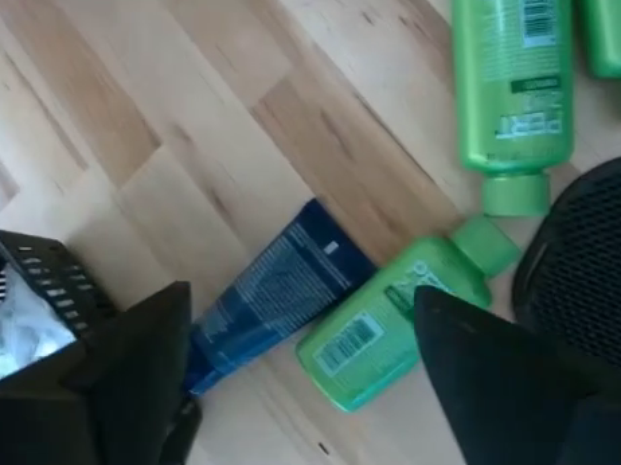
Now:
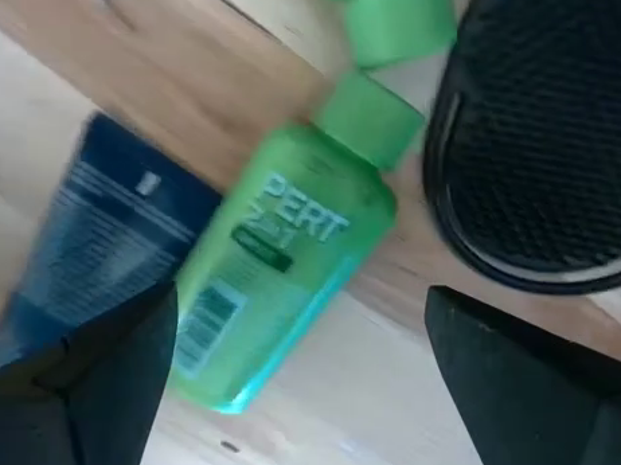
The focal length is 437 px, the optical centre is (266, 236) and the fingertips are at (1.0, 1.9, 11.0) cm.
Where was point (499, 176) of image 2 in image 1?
[565, 301]
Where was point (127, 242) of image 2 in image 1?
[309, 279]
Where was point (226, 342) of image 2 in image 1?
[361, 356]
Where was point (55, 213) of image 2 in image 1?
[273, 249]
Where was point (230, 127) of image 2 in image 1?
[392, 227]
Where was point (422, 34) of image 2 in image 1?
[528, 206]
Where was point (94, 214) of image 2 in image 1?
[295, 256]
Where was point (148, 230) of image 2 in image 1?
[323, 275]
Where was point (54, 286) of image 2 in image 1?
[259, 293]
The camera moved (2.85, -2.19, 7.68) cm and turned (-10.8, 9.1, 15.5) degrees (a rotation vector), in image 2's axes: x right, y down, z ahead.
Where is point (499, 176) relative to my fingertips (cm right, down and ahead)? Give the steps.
Match in image 1: (565, 301)
Lens distortion: small
Corrected for the turn = (565, 301) rotated by (10.8, -9.1, -15.5) degrees = (470, 150)
Disparity in x = 470 - 499 = -29 px
Pixels from centre = 470 - 266 = 204 px
Depth = (focal length * move right - pixels from centre * move ahead) / disparity = (437 * 2.85 - 204 * 7.68) / (-29) = (1245.45 - 1566.72) / (-29) = -321.27 / (-29) = 11.1 cm
Right of the camera = (x - centre x) * depth / focal length = (499 - 266) * 11.1 / 437 = 5.9 cm
Down from the camera = (y - centre y) * depth / focal length = (176 - 236) * 11.1 / 437 = -1.5 cm
From the fingertips = (right, down, depth) - fingertips = (5.9, -1.5, 11.1) - (1.0, 1.9, 11.0) = (4.9, -3.4, 0.1) cm
Between the fingers? no
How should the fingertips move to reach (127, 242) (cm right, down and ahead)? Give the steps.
Match in image 1: (309, 279)
Lens distortion: small
Corrected for the turn = (309, 279) rotated by (10.8, -9.1, -15.5) degrees = (239, 194)
Disparity in x = 239 - 127 = 112 px
Pixels from centre = 239 - 266 = -27 px
Depth = (focal length * move right - pixels from centre * move ahead) / disparity = (437 * 2.85 - (-27) * 7.68) / 112 = (1245.45 - (-207.36)) / 112 = 1452.81 / 112 = 13.0 cm
Right of the camera = (x - centre x) * depth / focal length = (127 - 266) * 13.0 / 437 = -4.1 cm
Down from the camera = (y - centre y) * depth / focal length = (242 - 236) * 13.0 / 437 = 0.2 cm
From the fingertips = (right, down, depth) - fingertips = (-4.1, 0.2, 13.0) - (1.0, 1.9, 11.0) = (-5.1, -1.7, 2.0) cm
Between the fingers? no
